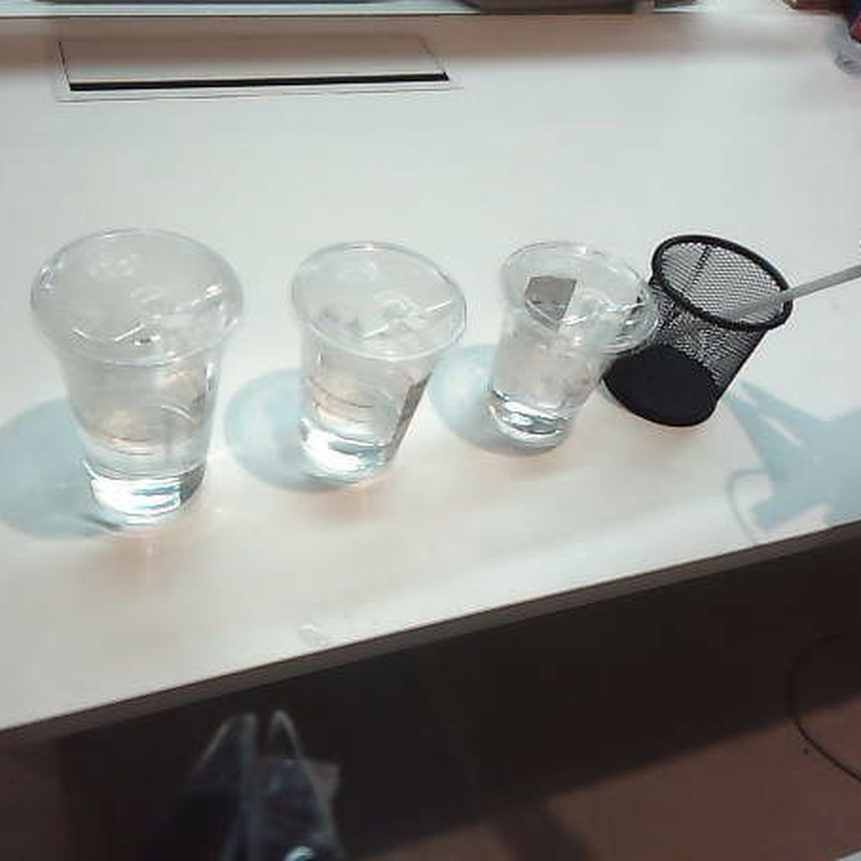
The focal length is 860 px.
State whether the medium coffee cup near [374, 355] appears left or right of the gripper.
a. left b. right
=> b. right
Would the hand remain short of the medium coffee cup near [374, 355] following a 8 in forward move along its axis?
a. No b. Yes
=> b. Yes
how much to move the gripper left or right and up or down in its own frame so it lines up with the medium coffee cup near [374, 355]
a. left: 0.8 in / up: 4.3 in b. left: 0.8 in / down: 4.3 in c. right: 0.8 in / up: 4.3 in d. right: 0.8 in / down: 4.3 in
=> d. right: 0.8 in / down: 4.3 in
